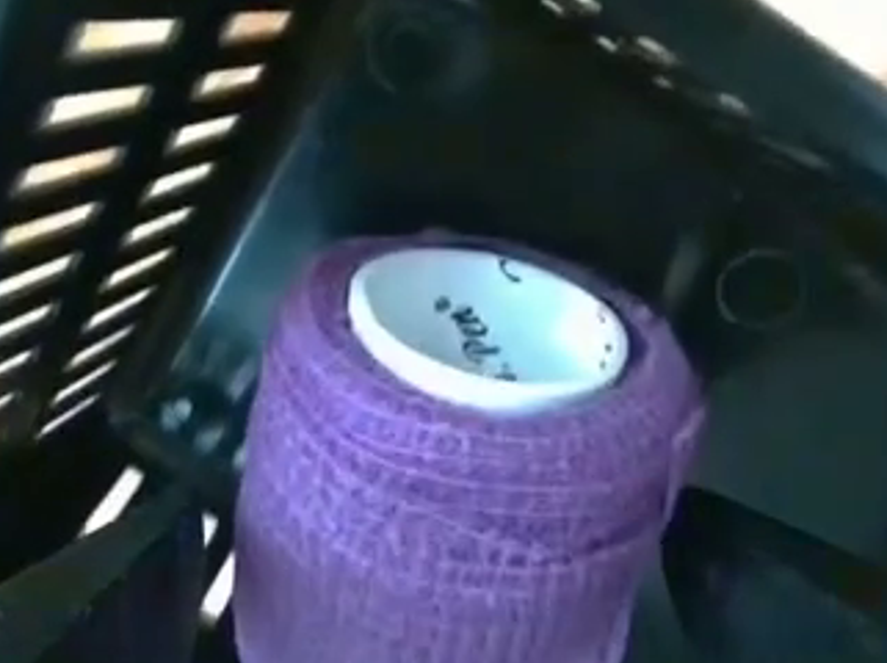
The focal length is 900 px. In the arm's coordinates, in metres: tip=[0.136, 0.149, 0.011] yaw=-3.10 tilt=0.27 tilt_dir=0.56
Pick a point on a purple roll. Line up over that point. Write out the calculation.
Purple roll: pixel (462, 517)
Where the gripper would land: (441, 521)
Gap right in the picture ≈ 0.005 m
Gap up in the picture ≈ 0.017 m
Picture right, in the arm's axes = (cos(yaw), sin(yaw)) = (cos(-3.10), sin(-3.10)) = (-0.999, -0.042)
Picture up, in the arm's axes = (-sin(yaw), cos(yaw)) = (0.042, -0.999)
Move = gap right × picture right + gap up × picture up = 0.005 × (-0.999, -0.042) + 0.017 × (0.042, -0.999) = (-0.004, -0.017) m
Goal = tip + move = (0.136, 0.149) + (-0.004, -0.017) = (0.132, 0.132) m
Distance to move = √((-0.004)² + (-0.017)²) = 0.017 m
Lined up before the move (within 0.02 m)? 0.017 < 0.02, so yes
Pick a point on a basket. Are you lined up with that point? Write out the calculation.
Basket: pixel (103, 191)
Where the gripper would land: (441, 521)
Gap right in the picture ≈ -0.035 m
Gap up in the picture ≈ 0.041 m
Picture right, in the arm's axes = (cos(yaw), sin(yaw)) = (cos(-3.10), sin(-3.10)) = (-0.999, -0.042)
Picture up, in the arm's axes = (-sin(yaw), cos(yaw)) = (0.042, -0.999)
Move = gap right × picture right + gap up × picture up = -0.035 × (-0.999, -0.042) + 0.041 × (0.042, -0.999) = (0.037, -0.039) m
Goal = tip + move = (0.136, 0.149) + (0.037, -0.039) = (0.173, 0.110) m
Distance to move = √(0.037² + (-0.039)²) = 0.054 m
Lined up (within 0.02 m)? 0.054 ≥ 0.02, so no
